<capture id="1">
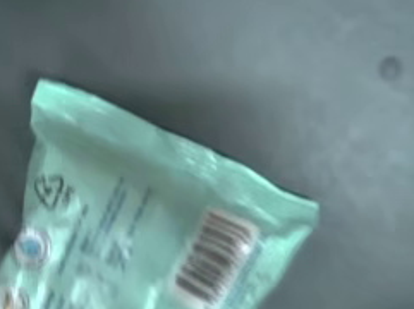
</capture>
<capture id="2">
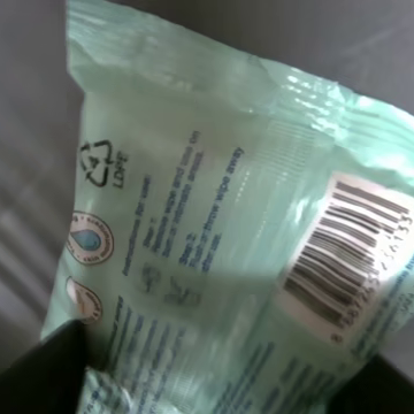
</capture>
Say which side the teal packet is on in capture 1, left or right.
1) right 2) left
2
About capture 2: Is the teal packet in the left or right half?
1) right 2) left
1
